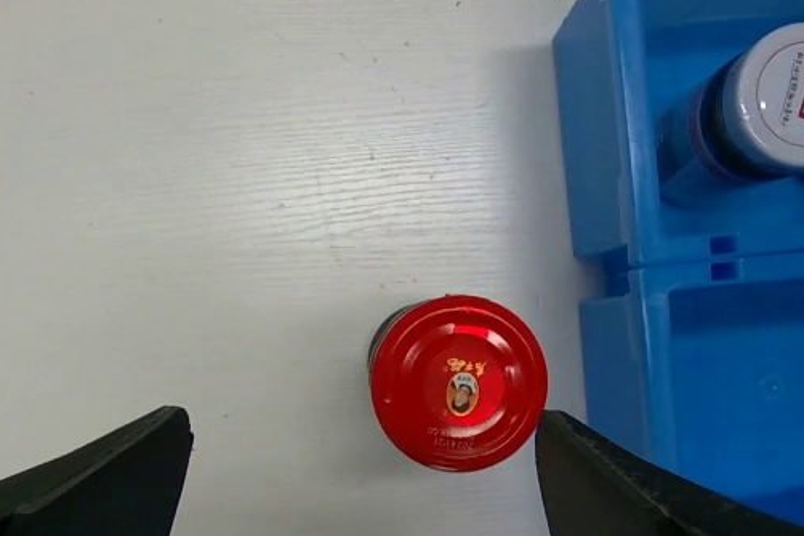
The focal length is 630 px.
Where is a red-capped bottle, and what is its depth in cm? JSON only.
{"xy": [455, 362], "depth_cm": 23.0}
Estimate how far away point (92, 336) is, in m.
0.36
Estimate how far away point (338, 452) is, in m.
0.37
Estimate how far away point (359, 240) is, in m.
0.36
